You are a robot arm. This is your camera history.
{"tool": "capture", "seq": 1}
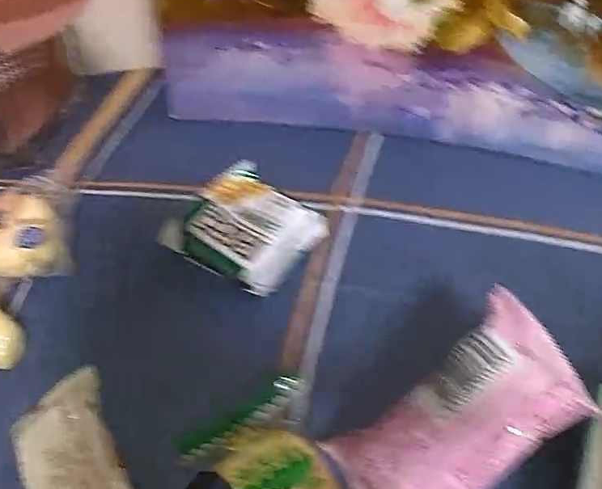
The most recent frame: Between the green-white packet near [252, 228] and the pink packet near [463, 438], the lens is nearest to the pink packet.
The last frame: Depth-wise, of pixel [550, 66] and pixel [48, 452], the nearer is pixel [48, 452].
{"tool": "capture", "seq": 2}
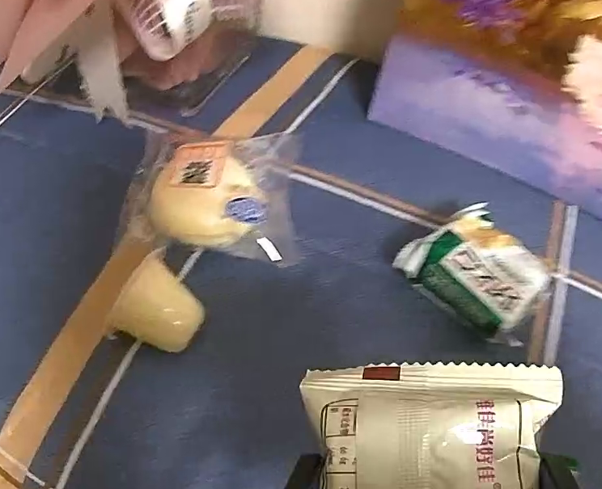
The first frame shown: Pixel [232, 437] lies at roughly 19.4 cm from the camera.
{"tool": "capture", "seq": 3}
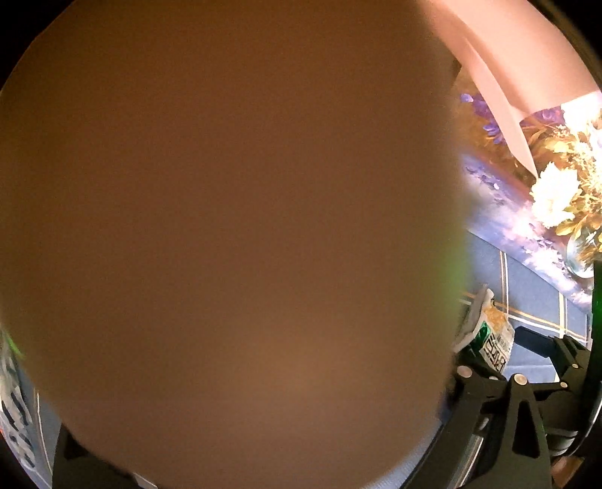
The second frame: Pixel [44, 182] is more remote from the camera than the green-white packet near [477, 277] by 7.2 cm.
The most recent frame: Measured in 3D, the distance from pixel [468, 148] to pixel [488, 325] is 13.4 cm.
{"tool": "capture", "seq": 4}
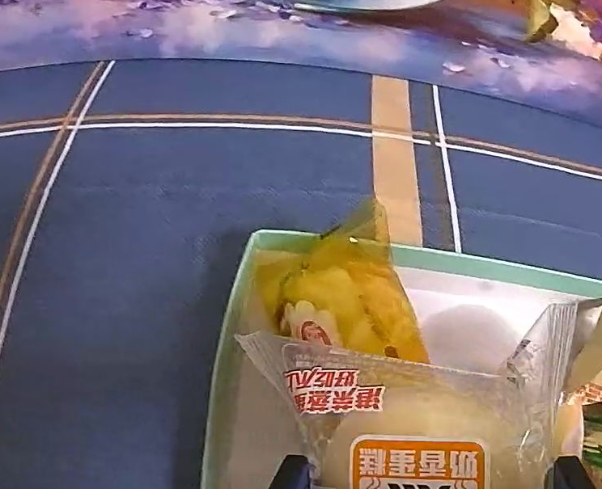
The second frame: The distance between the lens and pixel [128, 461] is 20.3 cm.
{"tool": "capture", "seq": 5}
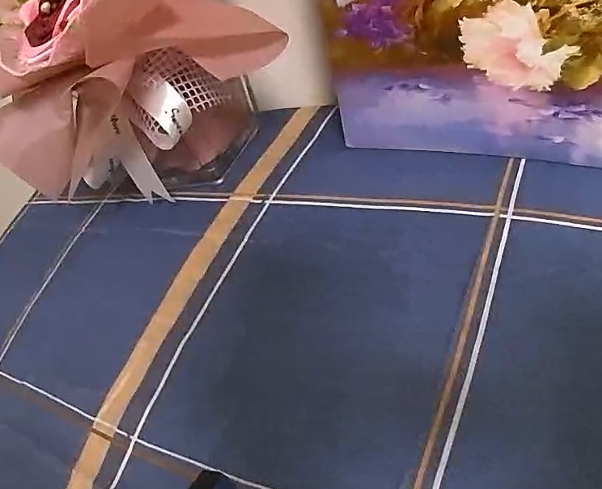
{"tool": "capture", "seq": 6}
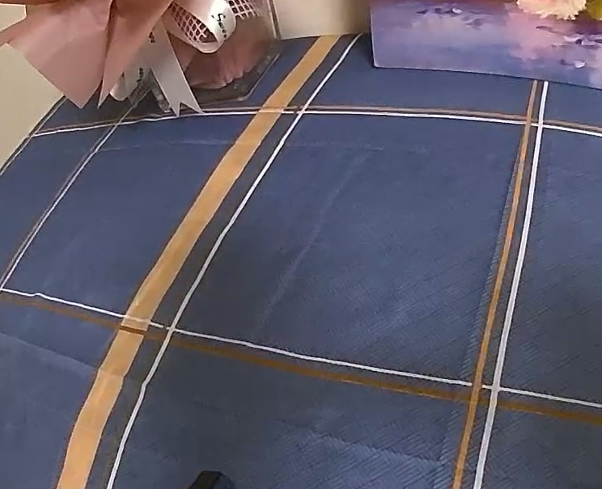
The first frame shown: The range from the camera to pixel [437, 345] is 22.7 cm.
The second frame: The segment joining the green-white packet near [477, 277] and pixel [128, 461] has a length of 19.2 cm.
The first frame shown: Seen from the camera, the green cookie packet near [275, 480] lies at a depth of 17.8 cm.
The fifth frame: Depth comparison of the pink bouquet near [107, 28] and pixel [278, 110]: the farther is pixel [278, 110].
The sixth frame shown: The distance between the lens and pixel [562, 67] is 37.0 cm.
